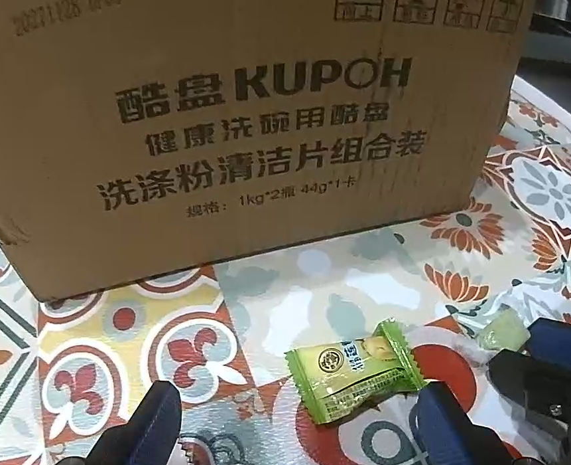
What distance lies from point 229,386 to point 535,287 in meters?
0.16

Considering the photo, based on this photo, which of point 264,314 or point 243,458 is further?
point 264,314

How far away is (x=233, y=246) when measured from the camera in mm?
184

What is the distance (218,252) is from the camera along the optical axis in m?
0.18

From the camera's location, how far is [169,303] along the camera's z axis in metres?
0.17

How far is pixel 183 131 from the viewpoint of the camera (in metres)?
0.13

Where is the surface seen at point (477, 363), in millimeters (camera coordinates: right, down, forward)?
(81, 53, 152)

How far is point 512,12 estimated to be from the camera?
0.418ft

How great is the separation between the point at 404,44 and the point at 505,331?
0.12 m

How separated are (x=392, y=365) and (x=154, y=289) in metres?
0.11

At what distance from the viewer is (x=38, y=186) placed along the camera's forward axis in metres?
0.13

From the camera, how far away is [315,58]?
0.417ft

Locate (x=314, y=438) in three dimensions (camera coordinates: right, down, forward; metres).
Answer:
(0.010, 0.073, 0.132)

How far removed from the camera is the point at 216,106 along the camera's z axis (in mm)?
130

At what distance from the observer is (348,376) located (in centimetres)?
13.8

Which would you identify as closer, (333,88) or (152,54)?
(152,54)

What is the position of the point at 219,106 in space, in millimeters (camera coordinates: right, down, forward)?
(-22, -42, 131)

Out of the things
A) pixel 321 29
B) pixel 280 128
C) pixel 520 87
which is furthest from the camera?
pixel 520 87

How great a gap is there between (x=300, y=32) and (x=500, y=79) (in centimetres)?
9.4

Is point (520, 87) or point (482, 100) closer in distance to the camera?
point (482, 100)

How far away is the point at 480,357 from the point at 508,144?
0.20m

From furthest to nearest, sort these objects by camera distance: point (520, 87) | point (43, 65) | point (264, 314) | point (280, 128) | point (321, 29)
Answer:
1. point (520, 87)
2. point (264, 314)
3. point (280, 128)
4. point (321, 29)
5. point (43, 65)

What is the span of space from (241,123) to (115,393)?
11.4 centimetres
